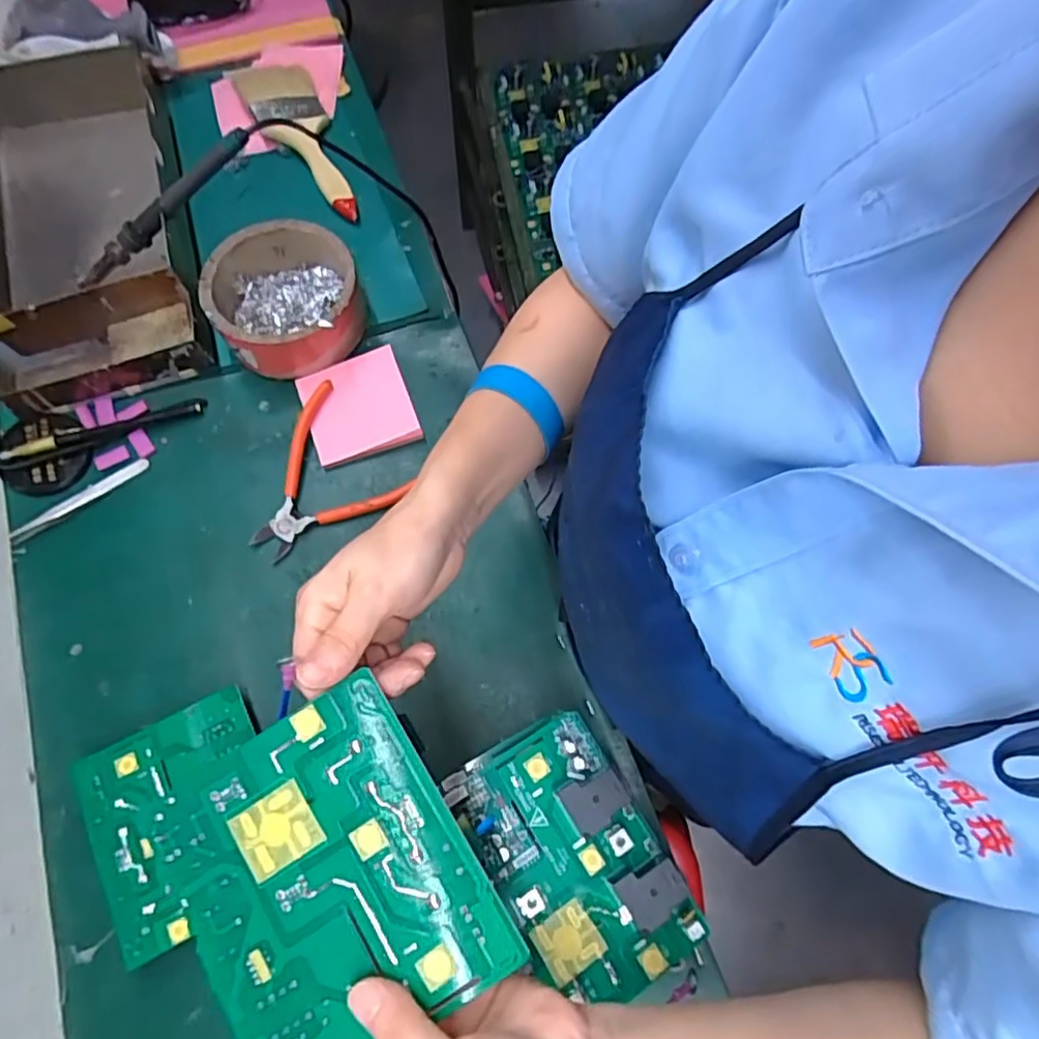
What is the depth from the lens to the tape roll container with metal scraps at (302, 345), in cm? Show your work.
Edges: (199, 299), (364, 299)
Actual size across the view ≈ 13.9 cm
Size in the image = 364 − 199 = 165 px
Focal length ≈ 640 px
Distance from the camera = focal length × actual size ÷ size in the image = 640 × 13.9 ÷ 165 = 53.9 cm
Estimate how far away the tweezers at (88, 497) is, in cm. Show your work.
Edges: (9, 542), (148, 460)
Actual size across the view ≈ 12.7 cm
Size in the image = √((148 − 9)² + (542 − 460)²) = 161 px
Distance from the camera = focal length × actual size ÷ size in the image = 640 × 12.7 ÷ 161 = 50.5 cm
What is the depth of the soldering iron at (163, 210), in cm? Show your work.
Edges: (79, 285), (249, 138)
Actual size across the view ≈ 18.3 cm
Size in the image = √((249 − 79)² + (285 − 138)²) = 225 px
Distance from the camera = focal length × actual size ÷ size in the image = 640 × 18.3 ÷ 225 = 52.1 cm
